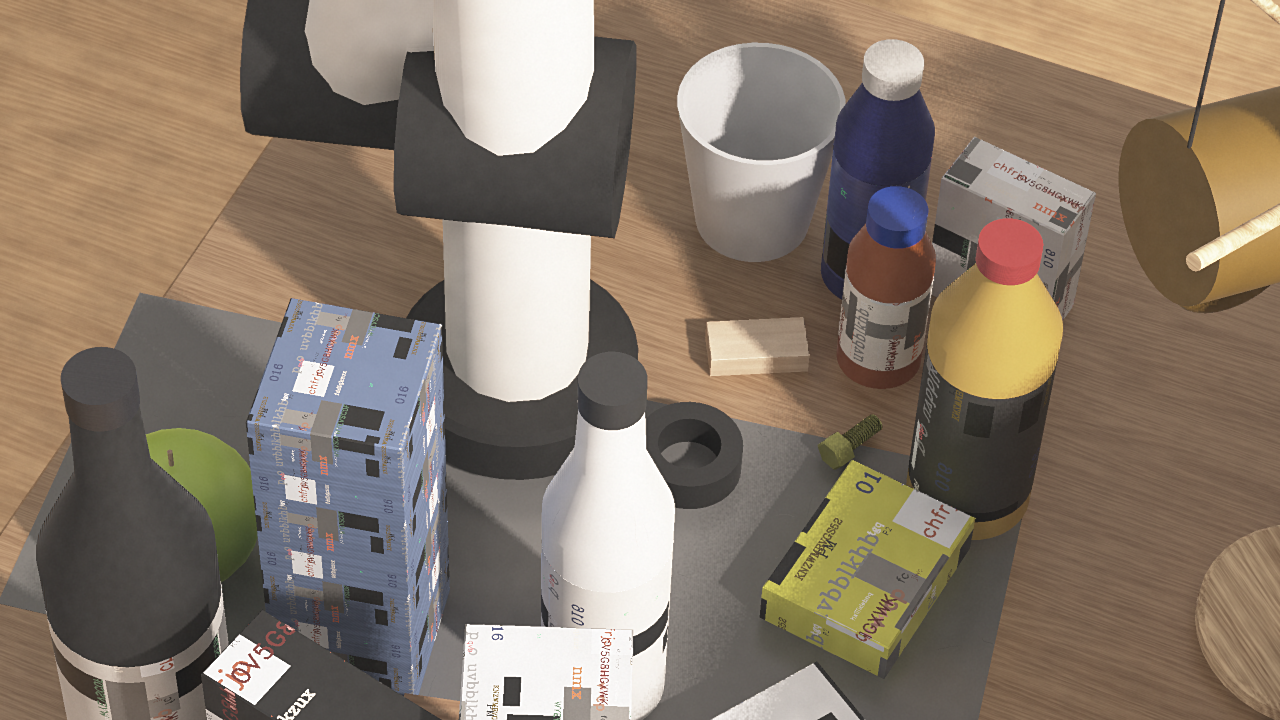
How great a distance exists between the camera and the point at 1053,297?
1691 millimetres

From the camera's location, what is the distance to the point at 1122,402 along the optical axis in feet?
5.577

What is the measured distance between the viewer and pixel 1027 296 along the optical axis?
152.6cm

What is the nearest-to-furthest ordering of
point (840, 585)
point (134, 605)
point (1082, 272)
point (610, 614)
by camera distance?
point (134, 605)
point (610, 614)
point (840, 585)
point (1082, 272)

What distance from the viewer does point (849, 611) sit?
1578 millimetres

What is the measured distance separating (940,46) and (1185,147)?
44.7cm

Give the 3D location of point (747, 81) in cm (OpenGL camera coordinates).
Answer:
(5.7, 14.8, -174.4)

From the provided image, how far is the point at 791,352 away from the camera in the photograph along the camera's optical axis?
1697 mm

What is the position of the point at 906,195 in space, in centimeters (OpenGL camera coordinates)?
(13.3, 8.2, -163.2)

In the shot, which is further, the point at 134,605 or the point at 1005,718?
the point at 1005,718

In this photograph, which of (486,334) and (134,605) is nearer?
(134,605)

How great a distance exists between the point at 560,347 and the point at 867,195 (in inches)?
7.08

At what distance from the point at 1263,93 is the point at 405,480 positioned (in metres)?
0.419

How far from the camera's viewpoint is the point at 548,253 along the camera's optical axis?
156.3cm

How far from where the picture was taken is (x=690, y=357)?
1711mm

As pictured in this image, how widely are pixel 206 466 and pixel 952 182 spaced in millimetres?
407

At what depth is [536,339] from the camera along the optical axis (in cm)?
160.9
